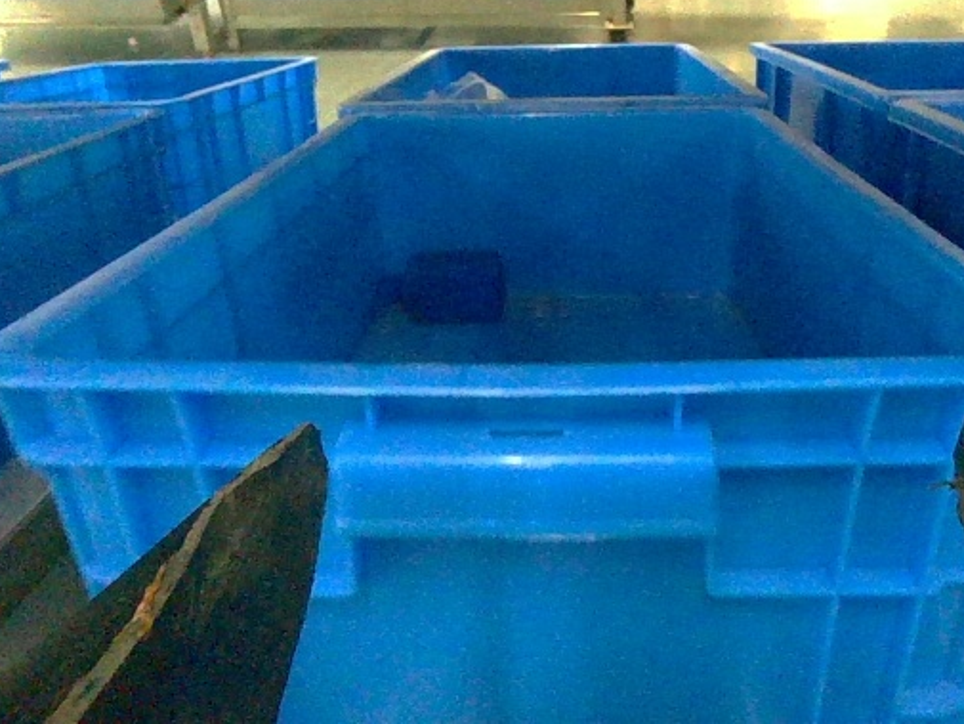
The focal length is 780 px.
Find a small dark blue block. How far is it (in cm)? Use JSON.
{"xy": [451, 285], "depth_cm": 58.7}
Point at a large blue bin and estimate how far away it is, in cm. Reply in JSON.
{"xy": [655, 495], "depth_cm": 20.1}
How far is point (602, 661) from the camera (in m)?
0.248
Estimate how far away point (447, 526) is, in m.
0.207
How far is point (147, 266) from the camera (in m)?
0.291
